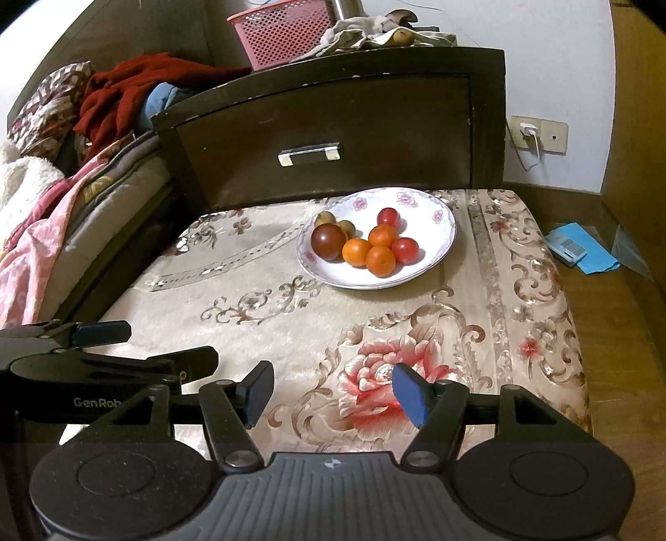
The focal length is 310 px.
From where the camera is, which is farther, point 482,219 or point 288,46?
point 288,46

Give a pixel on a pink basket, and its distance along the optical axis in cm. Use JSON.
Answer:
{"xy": [283, 31], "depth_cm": 43.4}

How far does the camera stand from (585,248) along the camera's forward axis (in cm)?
63.3

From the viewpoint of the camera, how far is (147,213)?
1.553 ft

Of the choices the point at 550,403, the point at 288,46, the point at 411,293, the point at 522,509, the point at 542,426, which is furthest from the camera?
the point at 288,46

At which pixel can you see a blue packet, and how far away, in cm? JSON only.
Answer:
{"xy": [578, 247], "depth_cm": 63.7}

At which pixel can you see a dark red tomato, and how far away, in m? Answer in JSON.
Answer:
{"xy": [328, 241], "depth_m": 0.336}

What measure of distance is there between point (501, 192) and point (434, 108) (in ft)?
0.49

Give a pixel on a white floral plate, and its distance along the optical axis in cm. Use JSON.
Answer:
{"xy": [441, 232], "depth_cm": 32.7}

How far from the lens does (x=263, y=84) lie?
34.3cm

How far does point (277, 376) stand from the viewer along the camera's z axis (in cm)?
28.1

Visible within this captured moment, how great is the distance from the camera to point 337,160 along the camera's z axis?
41.7 cm

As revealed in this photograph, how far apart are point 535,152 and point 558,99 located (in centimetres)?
17.6

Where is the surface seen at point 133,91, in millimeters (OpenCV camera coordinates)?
(-384, -389, 400)

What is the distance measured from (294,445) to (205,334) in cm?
17.8

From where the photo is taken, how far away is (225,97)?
36.3 cm

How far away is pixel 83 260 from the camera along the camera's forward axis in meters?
0.34

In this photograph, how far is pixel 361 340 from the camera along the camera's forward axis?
285 millimetres

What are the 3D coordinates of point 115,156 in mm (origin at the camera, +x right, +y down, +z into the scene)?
(-379, -240, 396)

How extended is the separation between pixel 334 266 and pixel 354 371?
133mm

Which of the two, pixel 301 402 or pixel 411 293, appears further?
pixel 411 293
